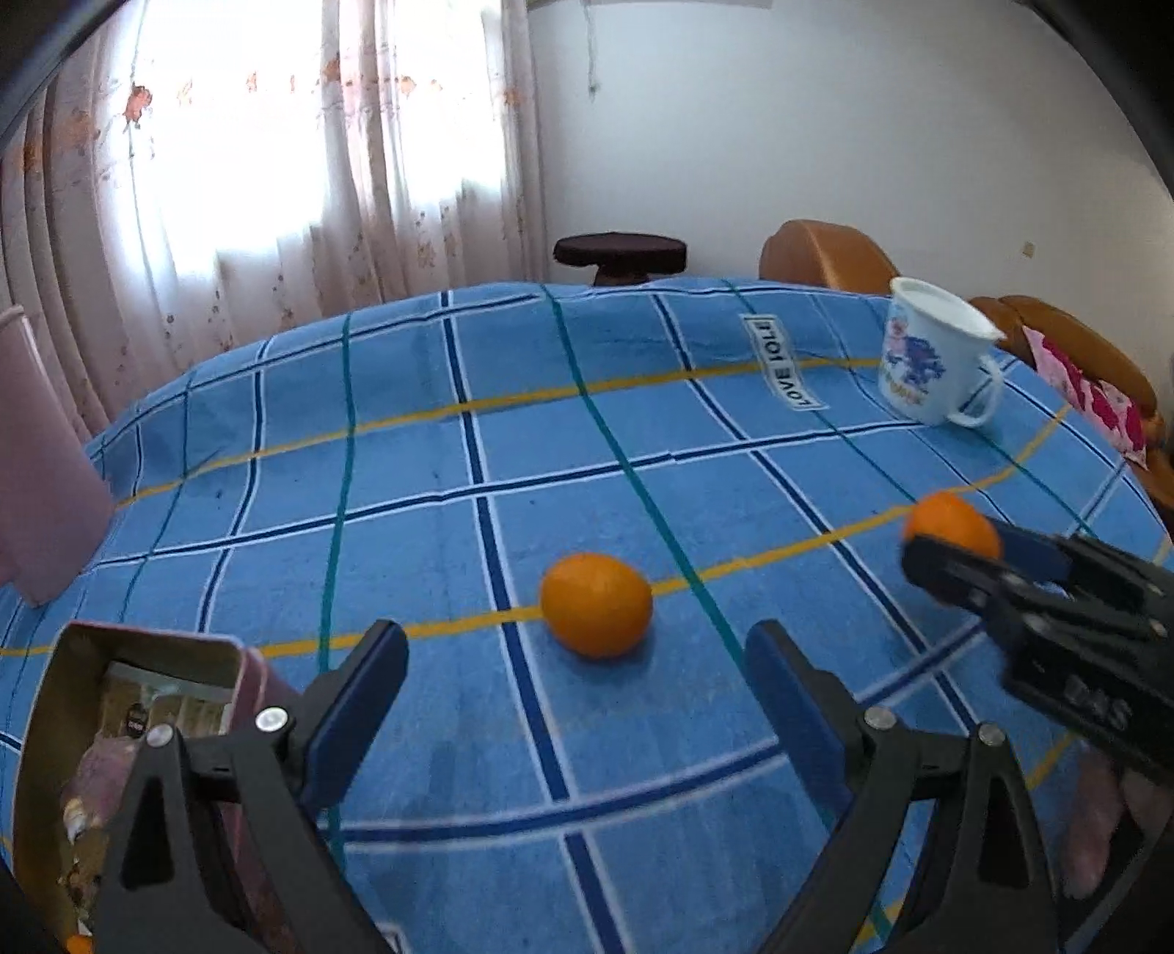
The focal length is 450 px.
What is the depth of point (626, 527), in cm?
20.3
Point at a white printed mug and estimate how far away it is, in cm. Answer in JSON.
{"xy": [939, 339], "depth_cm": 22.4}
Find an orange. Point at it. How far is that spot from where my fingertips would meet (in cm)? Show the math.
Where the fingertips would meet: pixel (573, 618), depth ≈ 13.1 cm
Orange: pixel (596, 604), depth ≈ 14.4 cm
Forward = object depth - fingertip depth = 14.4 - 13.1 = 1.3 cm
Right of the fingertips ≈ 0.8 cm
Down from the fingertips ≈ -0.1 cm
Total distance = √(forward² + right² + down²) = √(1.3² + 0.8² + (-0.1)²) = 1.5 cm
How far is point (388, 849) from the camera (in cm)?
10.0
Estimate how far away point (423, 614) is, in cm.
17.0
